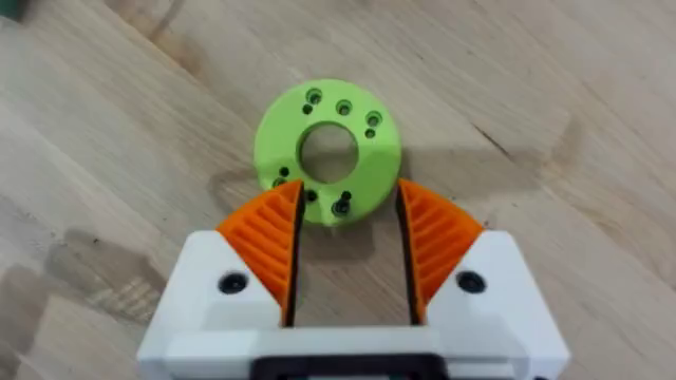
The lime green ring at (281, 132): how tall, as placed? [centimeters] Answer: Around 2.1 cm.
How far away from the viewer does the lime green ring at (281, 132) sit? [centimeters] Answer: Around 23.3 cm.
